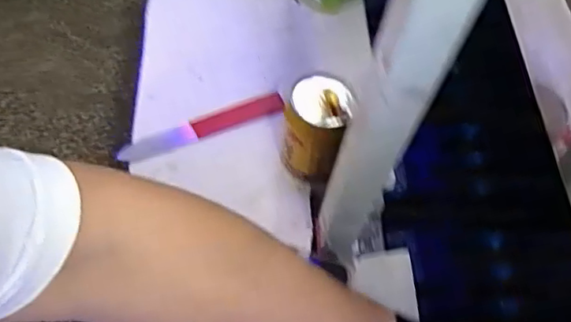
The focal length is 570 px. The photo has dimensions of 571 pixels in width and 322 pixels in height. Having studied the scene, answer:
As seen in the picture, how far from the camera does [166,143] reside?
1.851 ft

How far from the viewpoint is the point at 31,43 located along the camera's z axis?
1520mm

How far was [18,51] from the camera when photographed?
59.86 inches

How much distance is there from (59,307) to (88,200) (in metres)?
0.067

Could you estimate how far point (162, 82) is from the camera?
58.8 centimetres

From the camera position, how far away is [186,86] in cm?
59.5

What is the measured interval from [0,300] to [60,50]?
1355 millimetres

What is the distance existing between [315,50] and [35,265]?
1.415 ft

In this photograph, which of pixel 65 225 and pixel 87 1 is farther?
pixel 87 1

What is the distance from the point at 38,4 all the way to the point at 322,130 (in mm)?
1349

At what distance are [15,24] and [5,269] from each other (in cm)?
145.4

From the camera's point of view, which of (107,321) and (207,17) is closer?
(107,321)

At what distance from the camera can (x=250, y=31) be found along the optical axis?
65.0cm

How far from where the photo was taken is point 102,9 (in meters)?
1.587

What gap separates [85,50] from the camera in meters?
1.511

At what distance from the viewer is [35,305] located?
1.051ft

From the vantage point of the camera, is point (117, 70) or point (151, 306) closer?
point (151, 306)

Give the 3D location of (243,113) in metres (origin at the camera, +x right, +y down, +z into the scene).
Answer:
(-0.043, -0.048, 0.579)

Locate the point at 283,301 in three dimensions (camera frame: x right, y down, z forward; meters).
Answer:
(-0.001, 0.084, 0.341)

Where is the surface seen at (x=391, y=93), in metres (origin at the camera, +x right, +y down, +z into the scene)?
(0.058, -0.037, 0.310)

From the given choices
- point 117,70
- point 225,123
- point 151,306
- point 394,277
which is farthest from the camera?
point 117,70

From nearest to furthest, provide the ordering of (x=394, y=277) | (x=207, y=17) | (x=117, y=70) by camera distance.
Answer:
(x=394, y=277)
(x=207, y=17)
(x=117, y=70)

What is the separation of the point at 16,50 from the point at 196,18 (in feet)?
3.540
